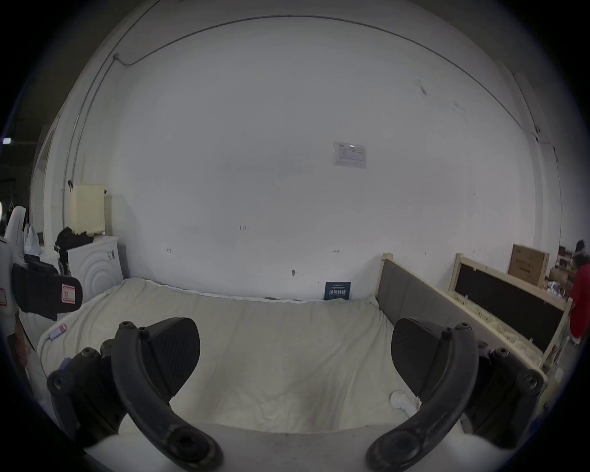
Say whether pixel (x=343, y=94) sits closer to the lens than pixel (x=272, y=345) does. Return a boolean.
false
Pixel (x=316, y=133) is how far from the camera?
100.2 centimeters
Pixel (x=392, y=231) is how far from the camera?
108.9 centimeters
please estimate depth for pixel (x=369, y=206)
106.8 centimeters
Can you measure pixel (x=272, y=345) to pixel (x=343, y=94)?
157.0 centimeters
Pixel (x=353, y=360) is it farther from camera than pixel (x=360, y=275)? Return a boolean.
false
